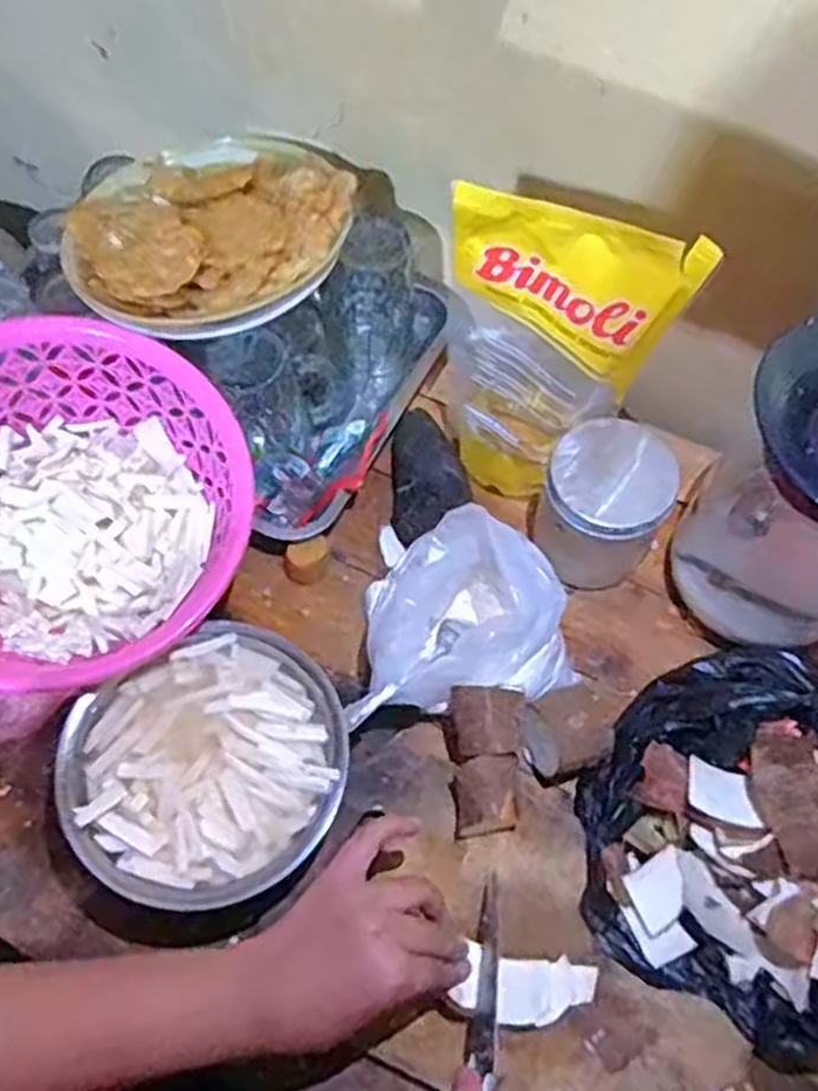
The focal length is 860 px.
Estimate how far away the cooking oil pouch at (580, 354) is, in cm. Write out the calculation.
Endpoints: (522, 195), (522, 498)
Actual size ≈ 21.1 cm
Size in pixels = 498 - 195 = 303 px
Distance = focal length * actual size / size in pixels = 860 * 21.1 / 303 = 59.9 cm
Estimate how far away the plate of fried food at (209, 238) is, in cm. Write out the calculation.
Endpoints: (63, 274), (357, 202)
Actual size ≈ 23.0 cm
Size in pixels = sqrt((357 - 63)^2 + (274 - 202)^2) = 303 px
Distance = focal length * actual size / size in pixels = 860 * 23.0 / 303 = 65.3 cm
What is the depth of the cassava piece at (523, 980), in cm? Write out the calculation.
Endpoints: (463, 980), (591, 1002)
Actual size ≈ 7.7 cm
Size in pixels = sqrt((591 - 463)^2 + (1002 - 980)^2) = 130 px
Distance = focal length * actual size / size in pixels = 860 * 7.7 / 130 = 50.9 cm
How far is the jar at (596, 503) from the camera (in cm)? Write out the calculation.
Endpoints: (605, 417), (605, 589)
Actual size ≈ 12.8 cm
Size in pixels = 589 - 417 = 172 px
Distance = focal length * actual size / size in pixels = 860 * 12.8 / 172 = 64.0 cm
